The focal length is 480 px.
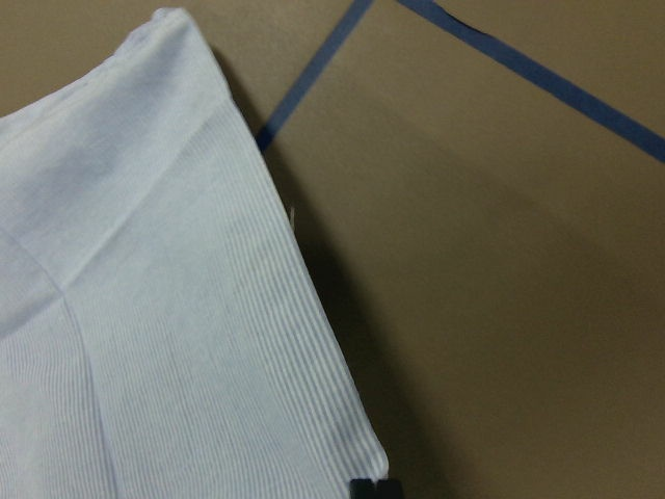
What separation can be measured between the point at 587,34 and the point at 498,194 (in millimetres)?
90

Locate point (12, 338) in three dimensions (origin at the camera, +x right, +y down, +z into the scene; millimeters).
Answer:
(-197, 56, 294)

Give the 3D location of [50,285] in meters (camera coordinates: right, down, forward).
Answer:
(-0.171, 0.023, 0.290)

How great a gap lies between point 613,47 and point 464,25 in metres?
0.073

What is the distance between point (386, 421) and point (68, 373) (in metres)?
0.184

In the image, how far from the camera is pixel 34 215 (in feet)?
0.961

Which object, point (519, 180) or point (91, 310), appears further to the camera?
point (91, 310)

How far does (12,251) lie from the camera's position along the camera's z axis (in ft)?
0.967

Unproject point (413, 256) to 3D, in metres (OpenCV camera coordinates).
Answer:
(0.042, 0.004, 0.252)

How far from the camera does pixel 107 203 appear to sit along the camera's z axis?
0.287 meters

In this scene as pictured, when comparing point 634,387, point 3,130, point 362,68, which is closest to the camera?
point 634,387

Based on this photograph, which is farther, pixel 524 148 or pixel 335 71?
pixel 335 71

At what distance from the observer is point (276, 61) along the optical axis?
0.281 meters

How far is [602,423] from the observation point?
0.225m

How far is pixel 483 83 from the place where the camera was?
0.249 m

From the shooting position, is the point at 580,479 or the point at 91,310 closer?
the point at 580,479

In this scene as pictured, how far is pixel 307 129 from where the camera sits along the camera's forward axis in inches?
10.73

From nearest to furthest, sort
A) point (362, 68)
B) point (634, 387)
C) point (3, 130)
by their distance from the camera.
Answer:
point (634, 387)
point (362, 68)
point (3, 130)

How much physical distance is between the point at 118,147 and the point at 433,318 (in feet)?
0.683

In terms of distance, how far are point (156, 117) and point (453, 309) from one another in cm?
20.3

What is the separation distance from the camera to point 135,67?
28.6 centimetres

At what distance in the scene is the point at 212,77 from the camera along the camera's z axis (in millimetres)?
282

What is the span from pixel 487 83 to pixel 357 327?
0.474ft
